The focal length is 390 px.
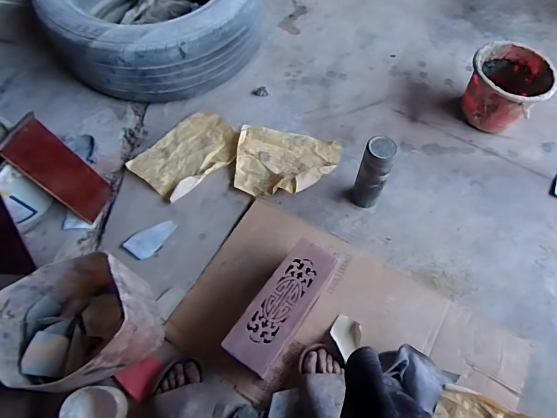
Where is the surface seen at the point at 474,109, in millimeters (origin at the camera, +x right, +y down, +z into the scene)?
(536, -273, 1017)

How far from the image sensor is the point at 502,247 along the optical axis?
910mm

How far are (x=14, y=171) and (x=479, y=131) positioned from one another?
3.817 feet

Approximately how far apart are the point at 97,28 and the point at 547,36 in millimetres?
1377

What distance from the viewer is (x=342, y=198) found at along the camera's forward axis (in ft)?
3.202

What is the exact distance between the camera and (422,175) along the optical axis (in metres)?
1.016

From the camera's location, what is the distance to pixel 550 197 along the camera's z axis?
3.209 ft

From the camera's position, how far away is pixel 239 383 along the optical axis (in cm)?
77.8

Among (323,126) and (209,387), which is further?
(323,126)

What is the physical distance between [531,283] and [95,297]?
95.6cm

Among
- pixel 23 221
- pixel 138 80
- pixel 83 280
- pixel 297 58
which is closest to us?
pixel 83 280

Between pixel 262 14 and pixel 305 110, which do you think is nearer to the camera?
pixel 305 110

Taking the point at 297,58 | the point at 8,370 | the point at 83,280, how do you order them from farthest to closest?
the point at 297,58 → the point at 83,280 → the point at 8,370

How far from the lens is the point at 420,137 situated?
1071 mm

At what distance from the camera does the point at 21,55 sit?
52.17 inches

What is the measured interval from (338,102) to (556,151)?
638 millimetres

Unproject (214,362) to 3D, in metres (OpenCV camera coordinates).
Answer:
(-0.127, 0.309, 0.792)

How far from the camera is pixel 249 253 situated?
897 millimetres

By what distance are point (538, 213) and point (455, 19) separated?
0.769 metres

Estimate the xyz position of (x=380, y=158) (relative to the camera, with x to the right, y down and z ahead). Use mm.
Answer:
(212, -105, 788)

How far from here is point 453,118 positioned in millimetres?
1112

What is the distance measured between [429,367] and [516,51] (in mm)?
875
